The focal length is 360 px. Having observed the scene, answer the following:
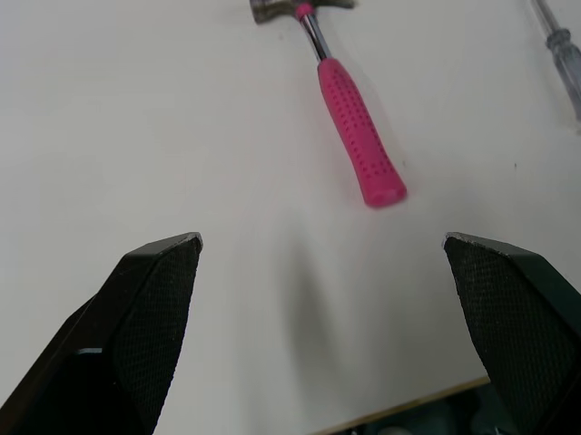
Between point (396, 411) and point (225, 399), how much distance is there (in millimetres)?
78

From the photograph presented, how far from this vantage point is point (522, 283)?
0.067m

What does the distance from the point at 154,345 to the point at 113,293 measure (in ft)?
0.045

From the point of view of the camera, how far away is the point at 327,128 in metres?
0.212

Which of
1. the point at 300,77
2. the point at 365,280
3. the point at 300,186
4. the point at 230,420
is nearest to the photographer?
the point at 230,420

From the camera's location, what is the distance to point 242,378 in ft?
0.548

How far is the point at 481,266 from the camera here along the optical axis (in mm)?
82

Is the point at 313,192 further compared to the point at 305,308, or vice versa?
the point at 313,192

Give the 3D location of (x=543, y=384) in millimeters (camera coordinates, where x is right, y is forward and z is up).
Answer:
(44, 61, -29)

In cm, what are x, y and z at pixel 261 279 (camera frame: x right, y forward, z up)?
(-1.5, 18.4, -3.3)

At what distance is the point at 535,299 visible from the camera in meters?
0.063

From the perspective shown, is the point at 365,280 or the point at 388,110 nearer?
the point at 365,280

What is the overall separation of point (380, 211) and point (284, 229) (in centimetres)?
5.3

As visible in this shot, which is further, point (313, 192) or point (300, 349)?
point (313, 192)

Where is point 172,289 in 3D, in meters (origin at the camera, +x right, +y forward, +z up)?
(-0.026, 0.078, -0.016)

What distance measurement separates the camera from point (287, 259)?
18.8 cm

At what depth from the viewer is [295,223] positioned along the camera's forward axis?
0.195 meters

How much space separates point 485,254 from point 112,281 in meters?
0.078

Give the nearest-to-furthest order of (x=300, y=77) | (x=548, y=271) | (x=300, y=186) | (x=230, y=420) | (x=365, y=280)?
(x=548, y=271)
(x=230, y=420)
(x=365, y=280)
(x=300, y=186)
(x=300, y=77)

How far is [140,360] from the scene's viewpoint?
0.205 ft

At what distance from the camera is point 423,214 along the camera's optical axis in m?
0.191

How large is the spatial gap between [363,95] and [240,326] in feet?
0.505

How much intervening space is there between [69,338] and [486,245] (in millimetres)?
85
